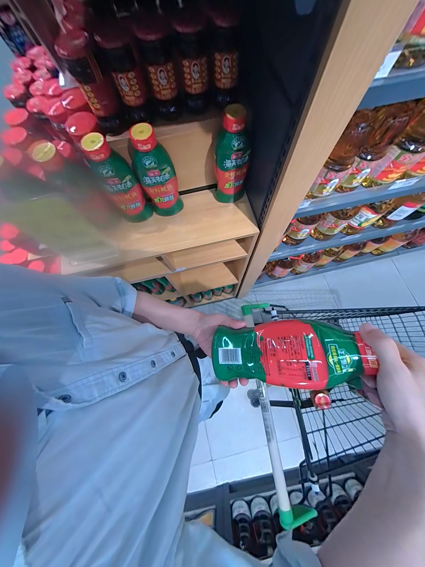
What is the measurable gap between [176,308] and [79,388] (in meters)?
0.253

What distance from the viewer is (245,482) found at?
1134mm

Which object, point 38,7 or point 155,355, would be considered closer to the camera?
point 155,355

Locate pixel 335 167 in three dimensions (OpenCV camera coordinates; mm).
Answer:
(367, -345, 557)

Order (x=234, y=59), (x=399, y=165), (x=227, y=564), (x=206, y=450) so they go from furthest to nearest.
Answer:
(x=206, y=450) → (x=399, y=165) → (x=234, y=59) → (x=227, y=564)

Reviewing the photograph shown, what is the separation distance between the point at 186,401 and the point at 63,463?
0.208 meters

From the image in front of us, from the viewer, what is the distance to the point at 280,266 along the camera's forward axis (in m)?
1.225

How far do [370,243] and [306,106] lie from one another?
136.2 centimetres

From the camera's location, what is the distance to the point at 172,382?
334 millimetres

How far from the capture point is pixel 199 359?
1.612ft

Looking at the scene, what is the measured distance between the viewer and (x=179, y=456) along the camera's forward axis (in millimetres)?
248

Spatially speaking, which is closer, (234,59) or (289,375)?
(289,375)

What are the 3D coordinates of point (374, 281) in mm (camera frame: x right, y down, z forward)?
(1342, -14, 1548)

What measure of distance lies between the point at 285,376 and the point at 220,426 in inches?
53.00

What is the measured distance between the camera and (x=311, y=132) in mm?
306

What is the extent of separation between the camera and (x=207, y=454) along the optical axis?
123.1 cm

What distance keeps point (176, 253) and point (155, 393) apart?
51.6 centimetres

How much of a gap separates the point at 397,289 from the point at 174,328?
1.954 metres

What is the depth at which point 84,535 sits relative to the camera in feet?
0.469

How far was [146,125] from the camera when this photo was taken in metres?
0.391

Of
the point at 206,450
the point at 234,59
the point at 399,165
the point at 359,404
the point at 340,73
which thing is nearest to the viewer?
the point at 340,73

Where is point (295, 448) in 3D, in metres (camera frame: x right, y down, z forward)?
(0.521, 1.042, 1.181)

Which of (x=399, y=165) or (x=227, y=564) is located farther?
(x=399, y=165)
